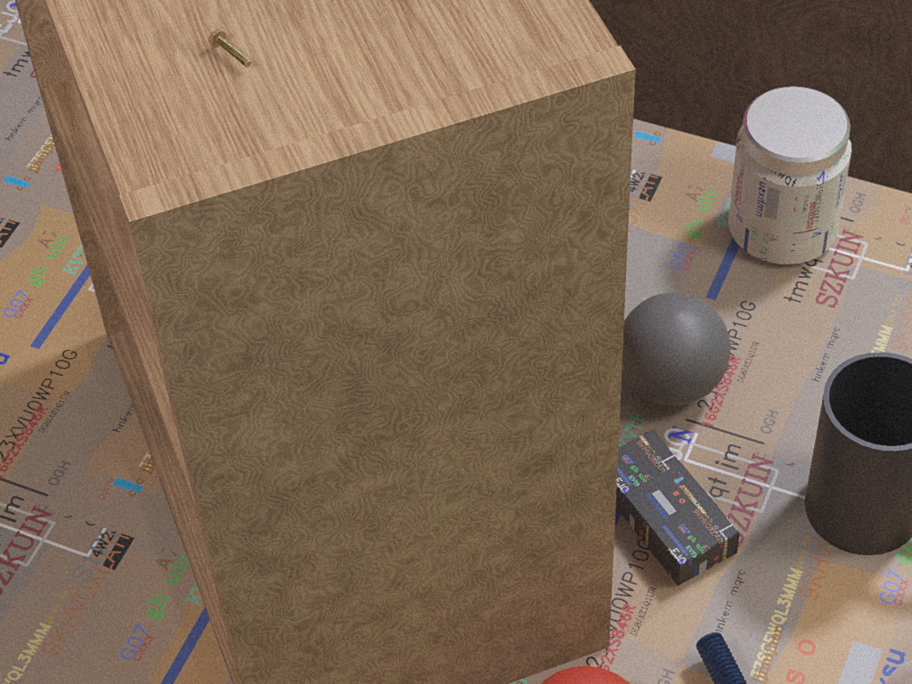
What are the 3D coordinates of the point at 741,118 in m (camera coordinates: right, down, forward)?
(0.252, -0.198, 1.777)

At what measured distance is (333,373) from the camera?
0.832 m

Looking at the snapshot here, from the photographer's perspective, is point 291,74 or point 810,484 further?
point 810,484

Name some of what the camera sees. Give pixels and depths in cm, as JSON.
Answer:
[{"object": "box", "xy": [671, 509], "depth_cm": 112.9}, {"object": "bolt", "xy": [221, 41], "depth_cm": 77.5}]

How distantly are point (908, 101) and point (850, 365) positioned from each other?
653 millimetres

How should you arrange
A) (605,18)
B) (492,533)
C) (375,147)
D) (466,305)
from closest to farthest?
(375,147), (466,305), (492,533), (605,18)

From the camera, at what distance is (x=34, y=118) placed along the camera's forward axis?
4.505 ft

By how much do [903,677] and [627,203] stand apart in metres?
0.290

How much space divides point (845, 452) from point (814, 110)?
24.6cm

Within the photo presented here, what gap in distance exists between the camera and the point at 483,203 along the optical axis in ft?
2.584

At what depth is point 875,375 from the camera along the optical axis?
43.49 inches

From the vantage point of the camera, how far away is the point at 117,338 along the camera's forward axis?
1.231 meters

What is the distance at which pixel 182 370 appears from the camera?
31.30 inches

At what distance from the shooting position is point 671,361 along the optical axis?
1154 millimetres

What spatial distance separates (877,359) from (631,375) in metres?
0.149

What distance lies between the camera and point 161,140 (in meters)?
0.749

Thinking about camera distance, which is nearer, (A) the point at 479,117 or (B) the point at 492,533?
(A) the point at 479,117

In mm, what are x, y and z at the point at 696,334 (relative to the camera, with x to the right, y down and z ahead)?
(138, -4, 1155)
